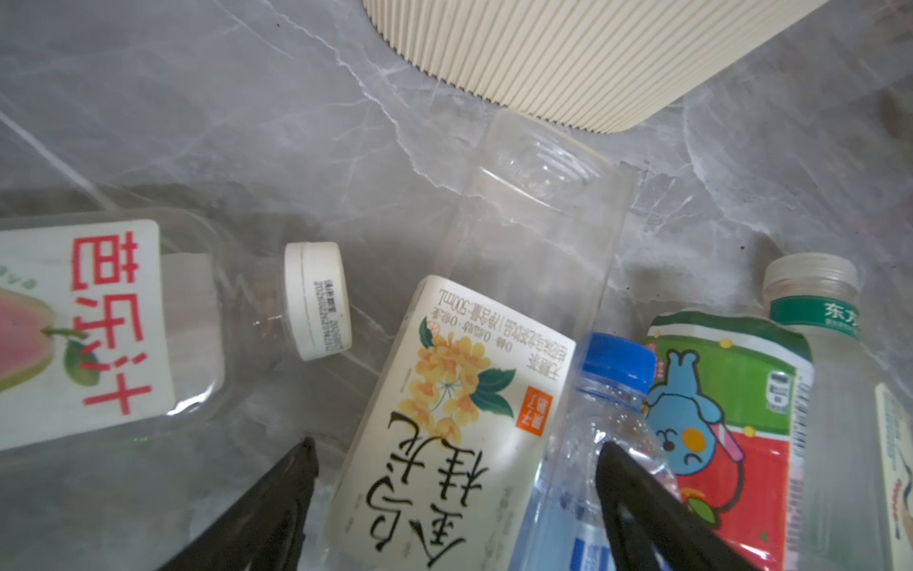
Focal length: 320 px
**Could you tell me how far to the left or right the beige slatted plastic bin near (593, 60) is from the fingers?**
6.2 cm right.

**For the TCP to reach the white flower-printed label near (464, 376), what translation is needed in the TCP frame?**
0.3 cm right, 1.7 cm up, 1.6 cm forward.

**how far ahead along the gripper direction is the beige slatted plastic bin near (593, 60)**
10.7 cm.

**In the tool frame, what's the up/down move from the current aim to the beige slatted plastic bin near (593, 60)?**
10.6 cm up.

